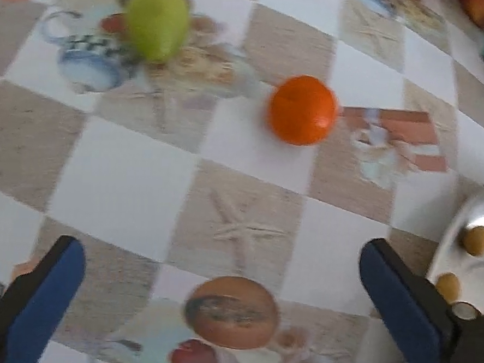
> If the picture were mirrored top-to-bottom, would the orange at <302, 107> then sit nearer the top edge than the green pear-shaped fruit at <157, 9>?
Yes.
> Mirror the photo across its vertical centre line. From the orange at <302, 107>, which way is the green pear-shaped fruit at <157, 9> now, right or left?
Right.
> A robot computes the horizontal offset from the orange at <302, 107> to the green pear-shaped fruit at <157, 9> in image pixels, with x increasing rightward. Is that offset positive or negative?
Negative.
